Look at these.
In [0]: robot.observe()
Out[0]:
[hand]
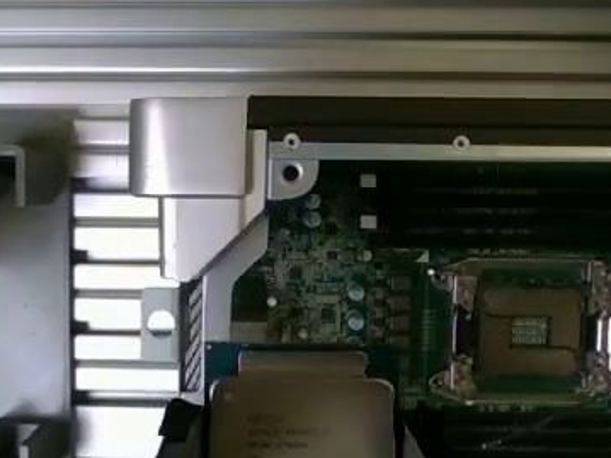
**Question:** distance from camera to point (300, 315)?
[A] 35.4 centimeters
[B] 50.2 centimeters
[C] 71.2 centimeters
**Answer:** [A]

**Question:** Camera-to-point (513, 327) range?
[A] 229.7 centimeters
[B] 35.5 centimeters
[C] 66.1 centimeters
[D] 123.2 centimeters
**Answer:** [B]

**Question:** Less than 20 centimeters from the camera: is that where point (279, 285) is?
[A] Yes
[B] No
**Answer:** [B]

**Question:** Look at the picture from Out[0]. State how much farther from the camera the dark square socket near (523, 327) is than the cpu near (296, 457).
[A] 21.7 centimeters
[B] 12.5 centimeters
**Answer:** [A]

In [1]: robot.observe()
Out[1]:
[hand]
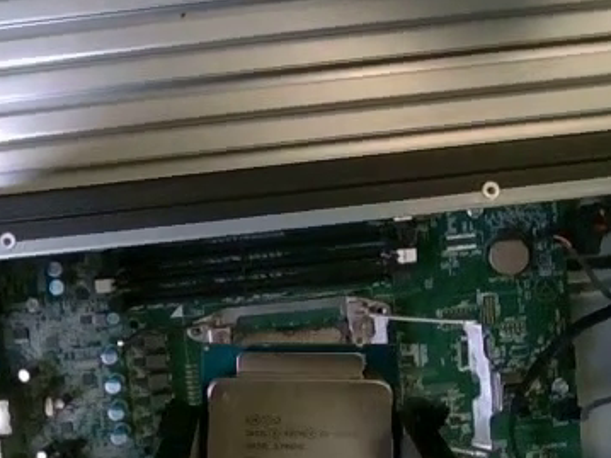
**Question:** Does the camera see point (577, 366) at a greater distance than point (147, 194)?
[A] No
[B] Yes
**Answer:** [B]

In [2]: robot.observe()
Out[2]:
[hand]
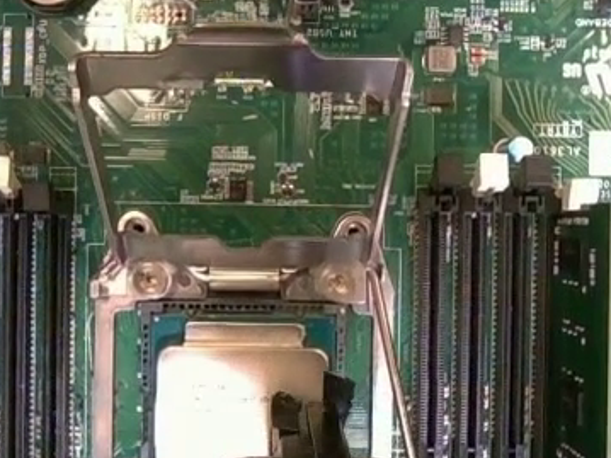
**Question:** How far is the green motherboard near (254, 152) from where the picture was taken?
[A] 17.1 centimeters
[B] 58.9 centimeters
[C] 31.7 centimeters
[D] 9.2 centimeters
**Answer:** [A]

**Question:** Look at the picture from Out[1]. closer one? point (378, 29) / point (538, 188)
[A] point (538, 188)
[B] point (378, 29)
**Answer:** [A]

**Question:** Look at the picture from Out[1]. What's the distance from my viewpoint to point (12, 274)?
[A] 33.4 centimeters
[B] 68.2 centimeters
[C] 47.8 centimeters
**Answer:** [A]

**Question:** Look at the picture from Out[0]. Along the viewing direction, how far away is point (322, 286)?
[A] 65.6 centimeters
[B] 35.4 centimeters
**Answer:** [B]

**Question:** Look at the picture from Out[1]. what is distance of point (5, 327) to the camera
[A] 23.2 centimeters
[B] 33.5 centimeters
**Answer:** [B]

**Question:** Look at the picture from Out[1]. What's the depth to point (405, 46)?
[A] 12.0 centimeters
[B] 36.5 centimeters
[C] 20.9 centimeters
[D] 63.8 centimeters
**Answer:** [B]

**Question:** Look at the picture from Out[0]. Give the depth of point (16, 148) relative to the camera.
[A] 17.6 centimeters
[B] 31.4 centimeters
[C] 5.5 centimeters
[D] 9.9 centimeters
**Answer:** [B]

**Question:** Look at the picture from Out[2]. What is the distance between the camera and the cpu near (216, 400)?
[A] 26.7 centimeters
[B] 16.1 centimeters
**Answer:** [B]

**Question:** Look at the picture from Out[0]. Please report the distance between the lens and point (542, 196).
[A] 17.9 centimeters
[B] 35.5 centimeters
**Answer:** [B]

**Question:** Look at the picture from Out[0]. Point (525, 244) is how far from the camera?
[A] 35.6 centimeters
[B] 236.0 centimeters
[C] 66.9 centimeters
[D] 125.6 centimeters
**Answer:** [A]

